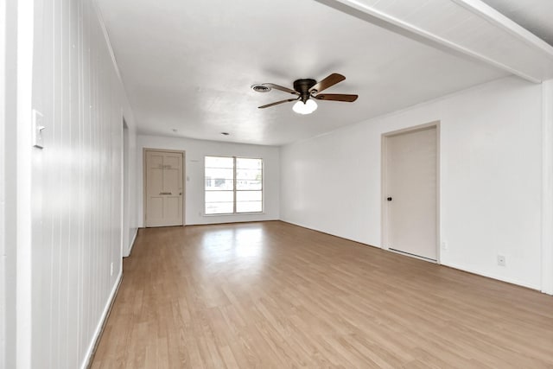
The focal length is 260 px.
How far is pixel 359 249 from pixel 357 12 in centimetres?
391

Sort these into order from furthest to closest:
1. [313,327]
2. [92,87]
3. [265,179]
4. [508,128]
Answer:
[265,179], [508,128], [313,327], [92,87]

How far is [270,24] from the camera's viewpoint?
2090mm

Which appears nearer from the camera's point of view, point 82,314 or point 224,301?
point 82,314

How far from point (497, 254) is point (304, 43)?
3399mm

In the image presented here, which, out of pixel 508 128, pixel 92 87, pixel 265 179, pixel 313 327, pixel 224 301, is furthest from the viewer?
pixel 265 179

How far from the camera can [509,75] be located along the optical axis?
3084 mm

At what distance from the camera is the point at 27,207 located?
2.81 feet

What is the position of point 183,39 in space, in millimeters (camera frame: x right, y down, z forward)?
(-826, -1292, 2307)

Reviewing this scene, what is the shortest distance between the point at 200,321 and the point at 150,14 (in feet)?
8.22

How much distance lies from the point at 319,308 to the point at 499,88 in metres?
3.43

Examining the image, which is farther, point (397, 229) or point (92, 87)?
point (397, 229)

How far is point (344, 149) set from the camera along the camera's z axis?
18.8 ft

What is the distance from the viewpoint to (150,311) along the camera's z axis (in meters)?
2.39

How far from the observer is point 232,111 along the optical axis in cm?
450

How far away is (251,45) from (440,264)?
12.8 feet

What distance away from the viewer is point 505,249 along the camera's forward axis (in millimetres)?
3152

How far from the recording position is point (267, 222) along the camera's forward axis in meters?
7.99

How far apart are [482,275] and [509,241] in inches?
21.8

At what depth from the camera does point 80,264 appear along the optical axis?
1.50 m

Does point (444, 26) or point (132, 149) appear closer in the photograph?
point (444, 26)

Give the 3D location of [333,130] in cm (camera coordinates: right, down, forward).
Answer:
(132, -125, 597)

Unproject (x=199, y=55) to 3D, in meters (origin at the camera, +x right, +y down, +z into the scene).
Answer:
(-0.77, -1.29, 2.60)
